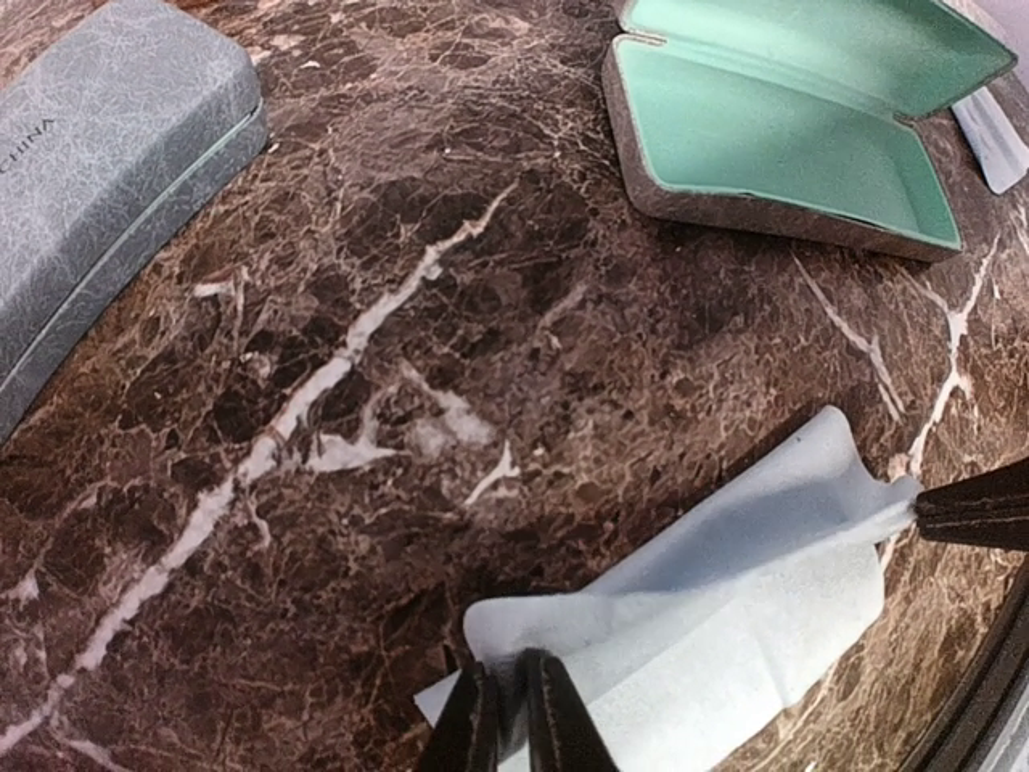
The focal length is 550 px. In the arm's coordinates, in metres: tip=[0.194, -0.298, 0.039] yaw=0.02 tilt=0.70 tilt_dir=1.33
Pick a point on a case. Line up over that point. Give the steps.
Case: pixel (762, 113)
Where the gripper would land: (487, 649)
Error right in the image ≈ 0.105 m
Error up in the image ≈ 0.172 m
Image right, in the arm's axes = (cos(yaw), sin(yaw)) = (cos(0.02), sin(0.02)) = (1.000, 0.020)
Image up, in the arm's axes = (-sin(yaw), cos(yaw)) = (-0.020, 1.000)
Move = error right × image right + error up × image up = 0.105 × (1.000, 0.020) + 0.172 × (-0.020, 1.000) = (0.102, 0.174) m
Goal = tip + move = (0.194, -0.298) + (0.102, 0.174) = (0.296, -0.124) m
Distance to move = √(0.102² + 0.174²) = 0.202 m
Lined up already (within 0.02 m)? 0.202 ≥ 0.02, so no
